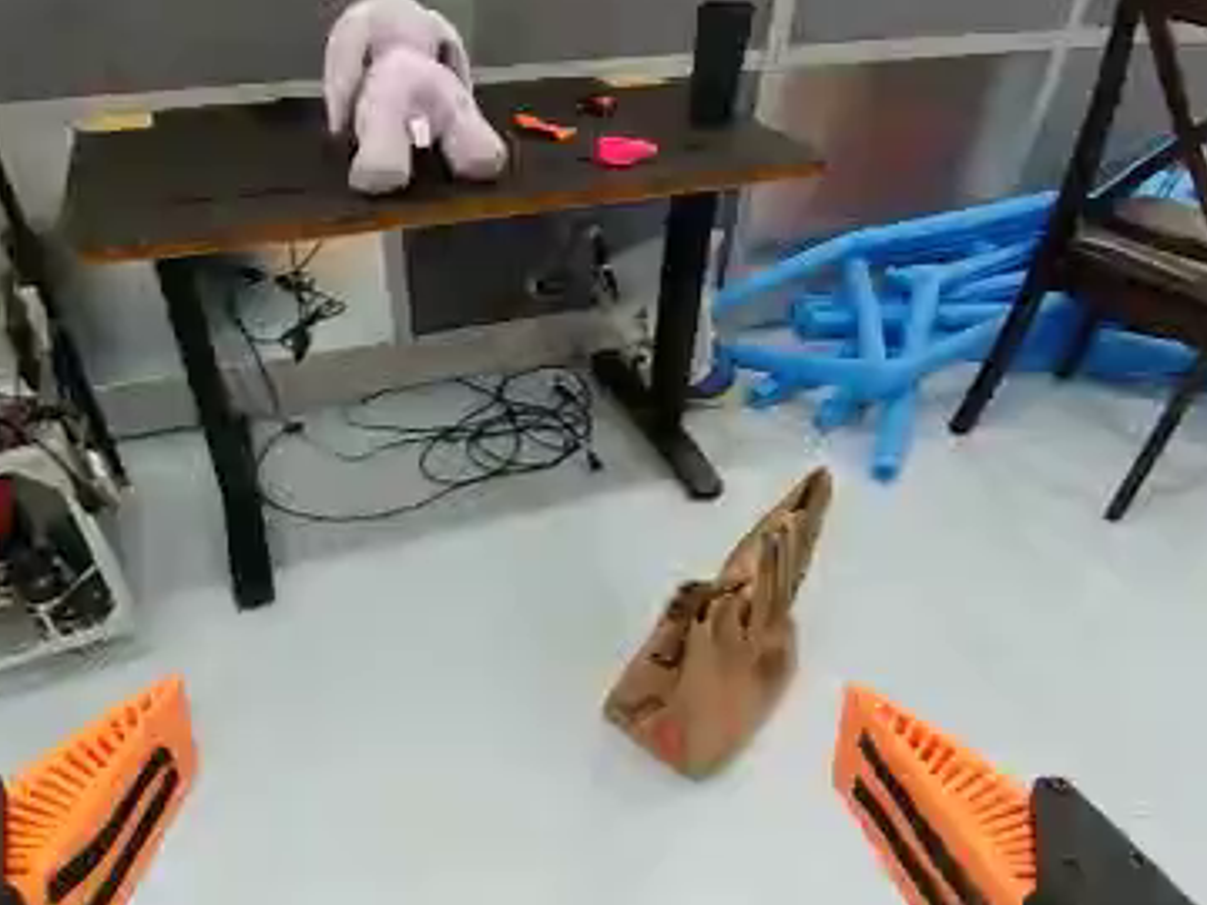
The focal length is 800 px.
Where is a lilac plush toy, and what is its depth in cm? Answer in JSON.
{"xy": [393, 55], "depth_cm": 107.3}
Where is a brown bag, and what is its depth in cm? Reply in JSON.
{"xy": [705, 675], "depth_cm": 102.3}
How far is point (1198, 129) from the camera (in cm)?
122.9
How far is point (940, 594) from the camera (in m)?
1.40
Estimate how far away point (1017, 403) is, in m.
1.87
